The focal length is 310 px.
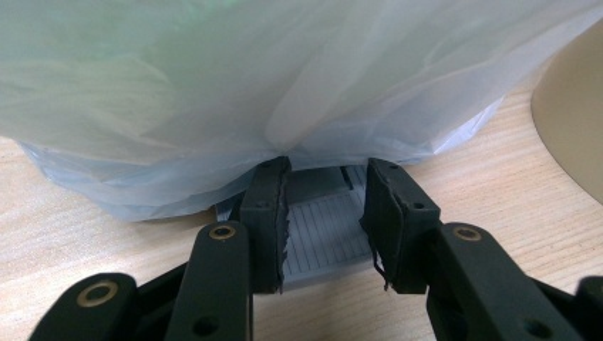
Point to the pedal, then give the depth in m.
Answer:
[320, 230], 0.114 m

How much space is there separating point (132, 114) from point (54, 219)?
0.096 metres

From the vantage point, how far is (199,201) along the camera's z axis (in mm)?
109

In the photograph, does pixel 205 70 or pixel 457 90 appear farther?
pixel 457 90

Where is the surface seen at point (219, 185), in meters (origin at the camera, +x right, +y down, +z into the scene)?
(-0.027, 0.005, 0.103)

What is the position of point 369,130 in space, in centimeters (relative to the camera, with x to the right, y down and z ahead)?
(2.1, -1.3, 9.8)

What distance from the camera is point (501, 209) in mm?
142

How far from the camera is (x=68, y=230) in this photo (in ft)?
0.420

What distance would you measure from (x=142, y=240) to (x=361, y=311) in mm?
92

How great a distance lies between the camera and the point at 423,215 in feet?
0.246

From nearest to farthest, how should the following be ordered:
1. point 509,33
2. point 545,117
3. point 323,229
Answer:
point 509,33
point 323,229
point 545,117

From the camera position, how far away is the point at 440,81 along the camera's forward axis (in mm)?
85

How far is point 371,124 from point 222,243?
6.0cm

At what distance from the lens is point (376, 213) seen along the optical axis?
0.316 ft

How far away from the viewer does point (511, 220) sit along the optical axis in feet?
0.456

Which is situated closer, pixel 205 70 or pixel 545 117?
pixel 205 70

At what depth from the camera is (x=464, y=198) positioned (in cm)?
14.6

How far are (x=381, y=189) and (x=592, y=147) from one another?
12.5 cm
